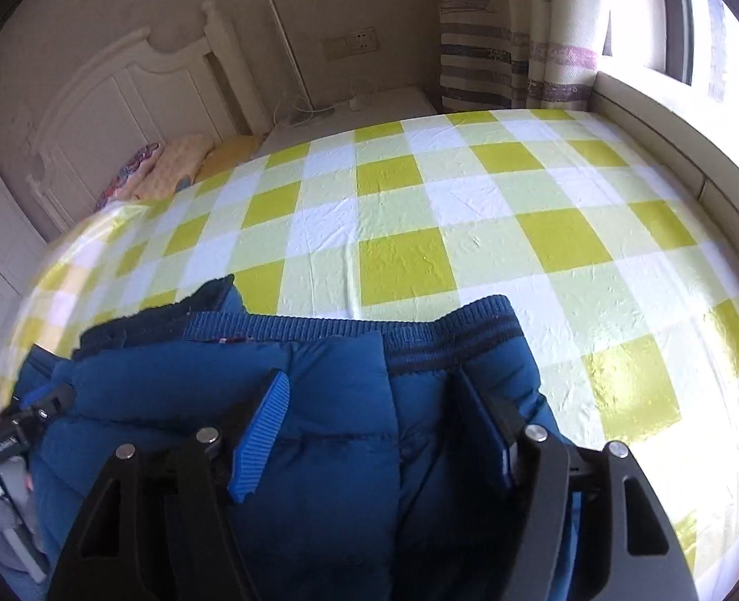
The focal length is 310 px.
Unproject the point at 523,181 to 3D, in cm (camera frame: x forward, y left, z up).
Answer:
(21.8, -12.7, 9.8)

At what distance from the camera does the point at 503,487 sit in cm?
6.1

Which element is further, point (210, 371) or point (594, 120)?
point (594, 120)

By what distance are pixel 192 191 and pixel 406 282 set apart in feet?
1.191

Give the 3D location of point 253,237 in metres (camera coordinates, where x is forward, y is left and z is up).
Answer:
(0.252, 0.102, 0.055)

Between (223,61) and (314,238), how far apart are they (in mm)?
970

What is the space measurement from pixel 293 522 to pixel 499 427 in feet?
0.259

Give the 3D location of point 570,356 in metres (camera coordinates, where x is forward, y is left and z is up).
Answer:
(0.132, -0.104, -0.029)

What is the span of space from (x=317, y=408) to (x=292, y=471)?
2.8 centimetres

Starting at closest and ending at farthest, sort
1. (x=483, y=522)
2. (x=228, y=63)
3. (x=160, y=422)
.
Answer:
(x=483, y=522), (x=160, y=422), (x=228, y=63)

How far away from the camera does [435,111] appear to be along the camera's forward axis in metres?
0.692

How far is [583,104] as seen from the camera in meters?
0.290

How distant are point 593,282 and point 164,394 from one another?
0.245 meters

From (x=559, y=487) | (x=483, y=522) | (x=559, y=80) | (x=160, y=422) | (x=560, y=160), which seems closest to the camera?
(x=559, y=487)

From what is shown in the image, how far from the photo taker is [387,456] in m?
0.103

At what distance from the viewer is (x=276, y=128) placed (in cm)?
87.3

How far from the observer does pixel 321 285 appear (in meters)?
0.198

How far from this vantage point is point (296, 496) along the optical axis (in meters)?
0.094

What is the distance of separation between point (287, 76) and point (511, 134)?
88.9cm

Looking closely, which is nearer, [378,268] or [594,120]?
[378,268]

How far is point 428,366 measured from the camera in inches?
4.88

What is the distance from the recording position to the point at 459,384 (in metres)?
0.109

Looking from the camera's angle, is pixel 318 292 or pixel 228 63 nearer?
pixel 318 292
